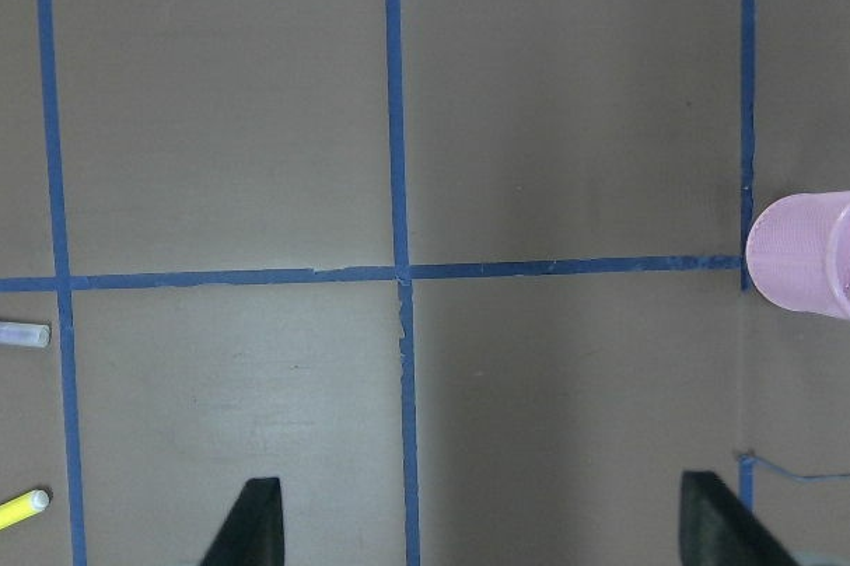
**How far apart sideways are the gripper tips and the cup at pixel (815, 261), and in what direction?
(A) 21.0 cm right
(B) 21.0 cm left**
(A) 21.0 cm right

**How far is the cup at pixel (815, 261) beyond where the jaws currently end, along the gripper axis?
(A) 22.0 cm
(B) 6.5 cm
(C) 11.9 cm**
(A) 22.0 cm

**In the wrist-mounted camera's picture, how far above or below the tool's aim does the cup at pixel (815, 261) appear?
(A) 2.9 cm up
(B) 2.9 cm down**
(A) 2.9 cm up

